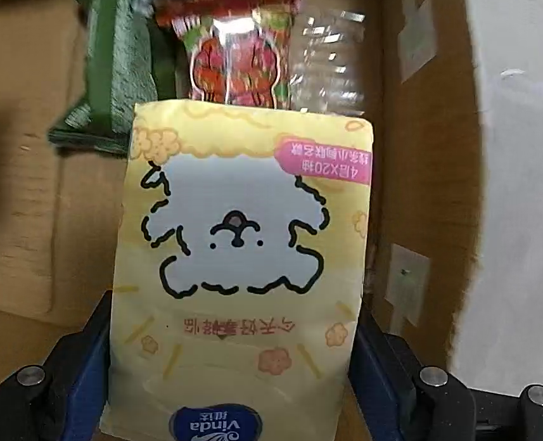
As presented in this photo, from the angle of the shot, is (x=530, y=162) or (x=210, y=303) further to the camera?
(x=530, y=162)

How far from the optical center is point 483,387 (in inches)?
9.54

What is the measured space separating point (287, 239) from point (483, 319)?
0.214 m

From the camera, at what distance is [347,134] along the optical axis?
0.309 ft

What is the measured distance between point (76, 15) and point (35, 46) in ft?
0.124

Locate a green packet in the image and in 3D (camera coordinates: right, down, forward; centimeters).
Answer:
[119,59], at (-7.9, -8.5, 18.2)

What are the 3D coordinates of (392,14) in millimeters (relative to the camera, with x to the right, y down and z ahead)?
(73, -116, 195)

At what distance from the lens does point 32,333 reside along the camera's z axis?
0.214 m

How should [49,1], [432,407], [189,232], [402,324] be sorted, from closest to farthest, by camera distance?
[432,407]
[189,232]
[402,324]
[49,1]

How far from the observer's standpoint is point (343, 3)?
21.3 centimetres

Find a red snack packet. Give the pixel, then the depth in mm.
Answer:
(234, 52), 188 mm

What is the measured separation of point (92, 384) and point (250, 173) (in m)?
0.064

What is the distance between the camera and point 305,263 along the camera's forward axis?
9.5cm

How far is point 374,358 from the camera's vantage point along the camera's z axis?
0.089 m

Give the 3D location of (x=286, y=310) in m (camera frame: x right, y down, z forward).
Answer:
(0.004, 0.022, 0.095)

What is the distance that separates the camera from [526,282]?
0.236 metres

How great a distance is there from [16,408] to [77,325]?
19.5 centimetres

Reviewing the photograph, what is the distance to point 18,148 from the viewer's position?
0.742ft

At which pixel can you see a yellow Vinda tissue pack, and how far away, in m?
[244, 262], 0.094 m

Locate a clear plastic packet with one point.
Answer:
(326, 65)

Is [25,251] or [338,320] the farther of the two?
[25,251]
